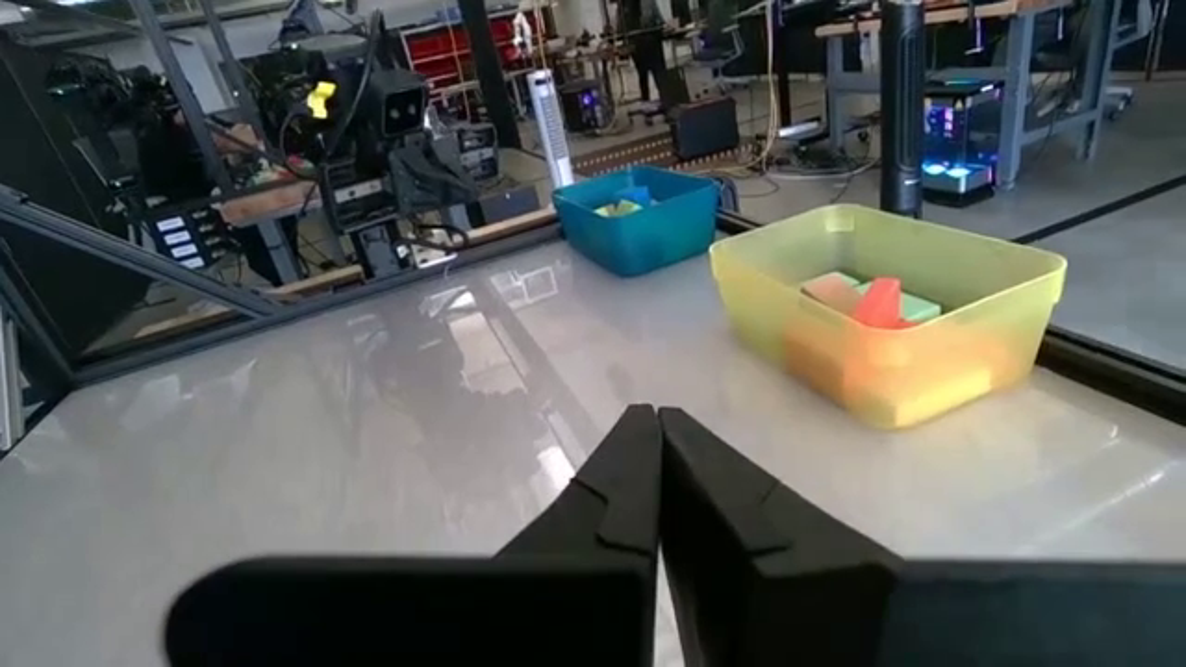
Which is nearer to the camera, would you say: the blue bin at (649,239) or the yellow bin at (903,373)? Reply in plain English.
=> Between the blue bin at (649,239) and the yellow bin at (903,373), the one that comes first in depth is the yellow bin.
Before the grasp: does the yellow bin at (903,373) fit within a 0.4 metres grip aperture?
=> yes
